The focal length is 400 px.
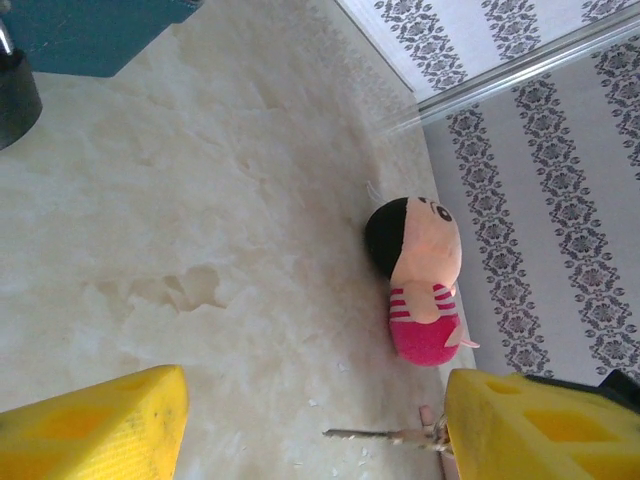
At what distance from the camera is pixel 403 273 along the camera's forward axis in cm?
39.6

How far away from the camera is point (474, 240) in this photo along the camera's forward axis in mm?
778

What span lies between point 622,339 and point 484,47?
55.3cm

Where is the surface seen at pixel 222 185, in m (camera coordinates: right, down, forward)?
(-0.062, -0.040, 0.270)

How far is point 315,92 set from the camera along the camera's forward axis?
42.7 centimetres

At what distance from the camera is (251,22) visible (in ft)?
1.168

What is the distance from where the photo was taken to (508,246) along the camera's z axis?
29.20 inches

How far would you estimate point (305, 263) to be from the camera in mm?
329

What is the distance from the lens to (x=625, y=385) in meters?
0.161

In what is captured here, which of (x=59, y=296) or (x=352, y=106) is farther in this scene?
(x=352, y=106)

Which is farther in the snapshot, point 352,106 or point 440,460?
point 352,106

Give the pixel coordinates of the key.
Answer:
[380, 435]

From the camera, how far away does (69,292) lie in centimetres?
17.2

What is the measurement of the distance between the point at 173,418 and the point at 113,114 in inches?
7.27

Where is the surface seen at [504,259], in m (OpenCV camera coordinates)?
(0.363, 0.031, 0.743)

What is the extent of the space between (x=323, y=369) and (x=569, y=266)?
0.577 metres

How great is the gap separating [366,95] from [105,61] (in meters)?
0.427

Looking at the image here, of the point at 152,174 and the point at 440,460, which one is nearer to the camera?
the point at 152,174
